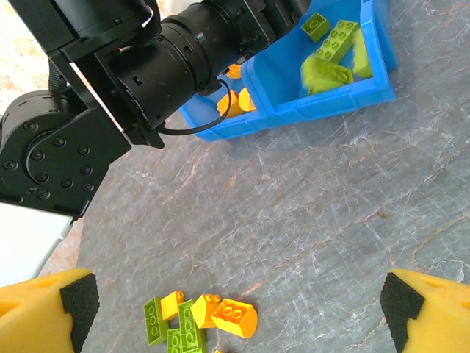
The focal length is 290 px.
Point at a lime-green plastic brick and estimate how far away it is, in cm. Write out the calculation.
Position in the image: (335, 47)
Edge pixels: (325, 59), (353, 22)
Apparent size = √((353 − 325)² + (59 − 22)²) = 46 px
Actual size ≈ 6.1 cm
Depth = focal length × actual size ÷ apparent size = 290 × 6.1 ÷ 46 = 38.5 cm
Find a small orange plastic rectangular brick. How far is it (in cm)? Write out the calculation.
Position in the image: (170, 303)
Edge pixels: (172, 293), (172, 318)
Apparent size = 318 − 293 = 25 px
Actual size ≈ 3.8 cm
Depth = focal length × actual size ÷ apparent size = 290 × 3.8 ÷ 25 = 44.1 cm
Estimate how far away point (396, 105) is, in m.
0.34
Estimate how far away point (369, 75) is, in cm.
36.1
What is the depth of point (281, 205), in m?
0.40
